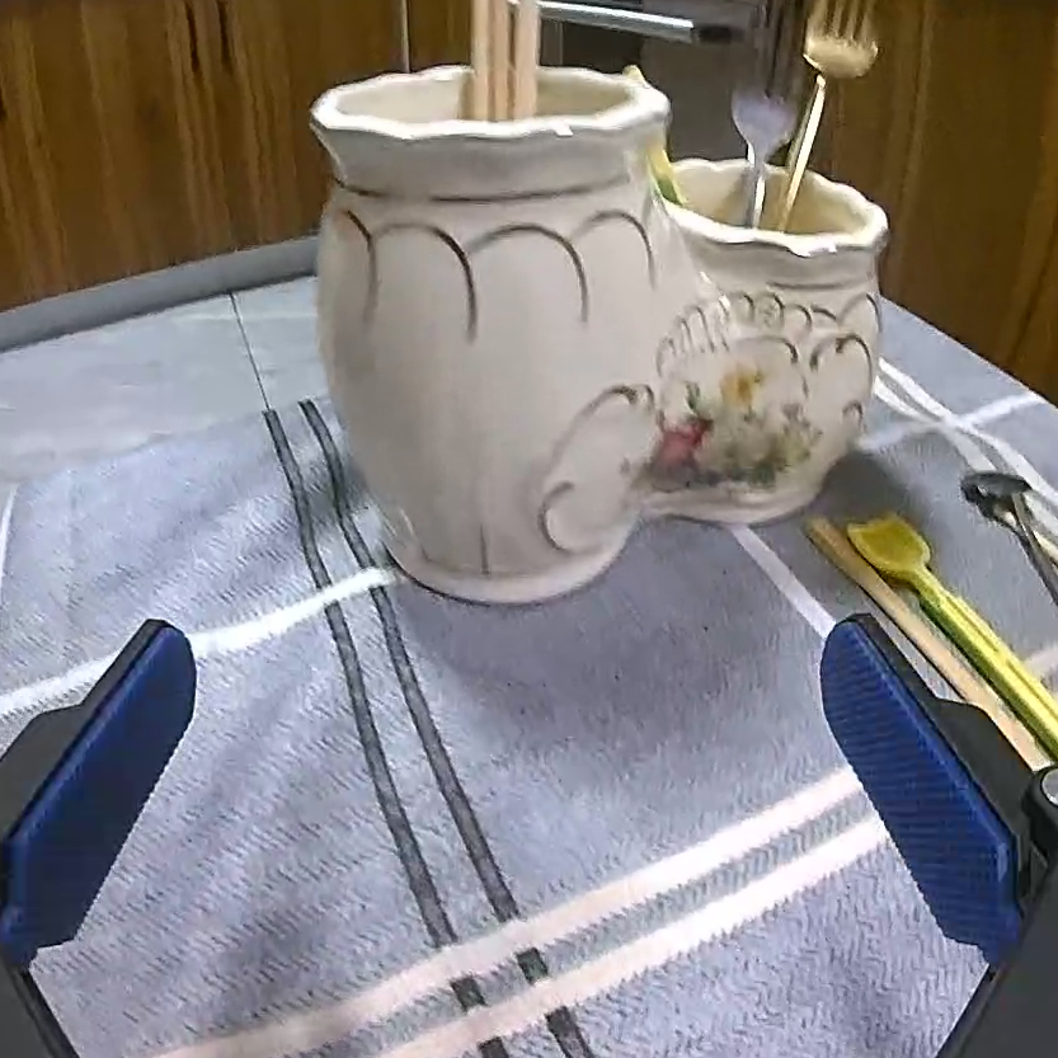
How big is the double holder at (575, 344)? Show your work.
Physical size: about 13.9 cm
Edges: (599, 73), (606, 568)
Apparent size = sqrt((606 - 599)^2 + (568 - 73)^2) = 495 px
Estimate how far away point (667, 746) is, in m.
0.176
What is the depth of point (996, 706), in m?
0.171
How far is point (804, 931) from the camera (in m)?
0.130
